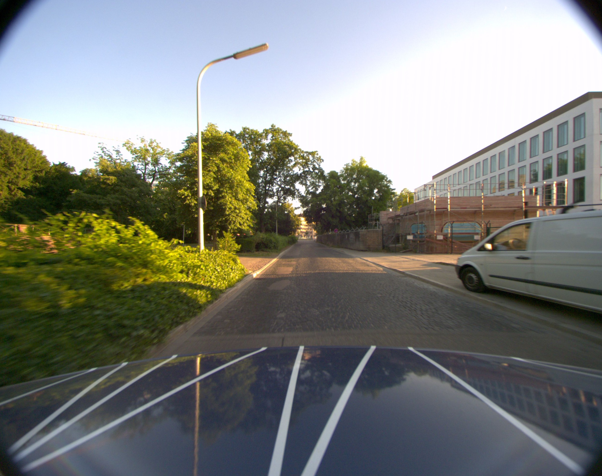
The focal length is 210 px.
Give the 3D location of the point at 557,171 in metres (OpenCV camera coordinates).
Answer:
(34.32, -9.27, 28.37)

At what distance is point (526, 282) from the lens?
13.6 ft

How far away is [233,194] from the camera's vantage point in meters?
18.2

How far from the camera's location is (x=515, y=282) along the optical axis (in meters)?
4.34

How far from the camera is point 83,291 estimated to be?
334cm

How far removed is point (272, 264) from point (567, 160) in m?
40.0

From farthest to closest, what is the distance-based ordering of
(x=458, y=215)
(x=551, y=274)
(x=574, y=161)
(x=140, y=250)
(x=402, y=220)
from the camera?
(x=574, y=161) → (x=402, y=220) → (x=458, y=215) → (x=140, y=250) → (x=551, y=274)

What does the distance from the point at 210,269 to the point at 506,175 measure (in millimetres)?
48964

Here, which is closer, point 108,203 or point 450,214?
point 450,214

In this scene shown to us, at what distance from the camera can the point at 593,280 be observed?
3.21 m

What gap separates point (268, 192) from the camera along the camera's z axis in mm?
35425

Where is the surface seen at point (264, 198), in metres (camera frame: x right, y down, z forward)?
(-6.10, -6.84, 34.38)

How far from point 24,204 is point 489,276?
4249 cm

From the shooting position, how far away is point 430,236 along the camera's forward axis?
17910 millimetres

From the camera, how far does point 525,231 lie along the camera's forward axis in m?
4.27

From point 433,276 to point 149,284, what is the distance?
917 centimetres

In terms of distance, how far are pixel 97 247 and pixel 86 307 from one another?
7.61 feet

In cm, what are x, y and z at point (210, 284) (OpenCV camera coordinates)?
(-267, 127, 614)

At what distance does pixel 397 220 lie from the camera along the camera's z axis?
24716 millimetres

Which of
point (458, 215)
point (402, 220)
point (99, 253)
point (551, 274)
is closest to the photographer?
point (551, 274)

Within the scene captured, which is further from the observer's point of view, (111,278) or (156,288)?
(156,288)

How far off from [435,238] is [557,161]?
27642 millimetres

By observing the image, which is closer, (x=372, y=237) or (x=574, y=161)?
(x=372, y=237)
